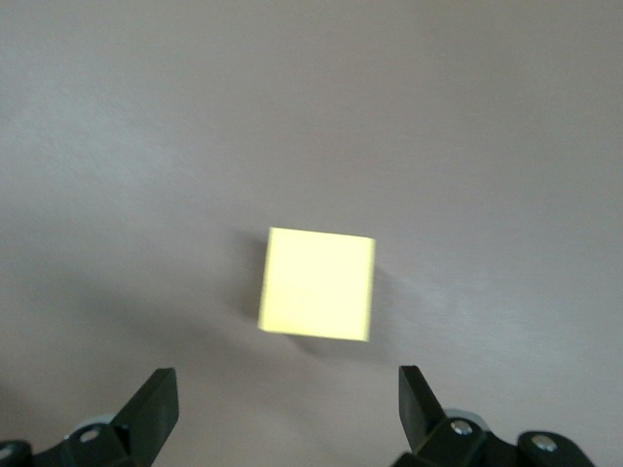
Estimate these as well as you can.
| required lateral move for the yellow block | right |
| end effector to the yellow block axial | 5.3 centimeters |
